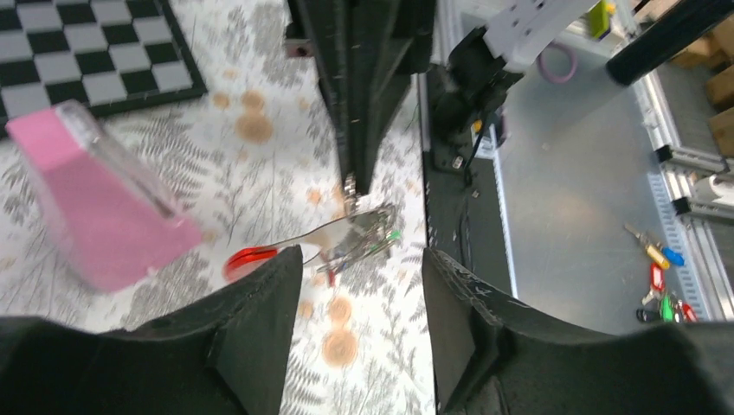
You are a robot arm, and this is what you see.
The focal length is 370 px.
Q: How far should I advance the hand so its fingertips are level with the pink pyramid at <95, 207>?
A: It's 0.085 metres.
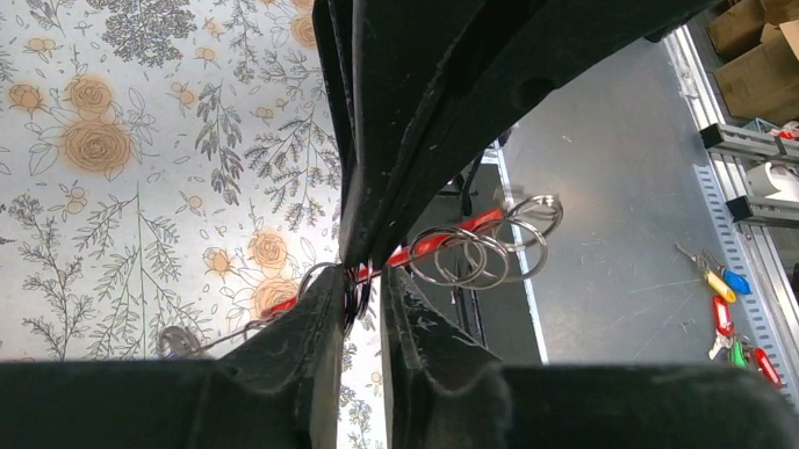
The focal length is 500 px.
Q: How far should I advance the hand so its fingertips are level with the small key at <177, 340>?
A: It's 0.066 metres.
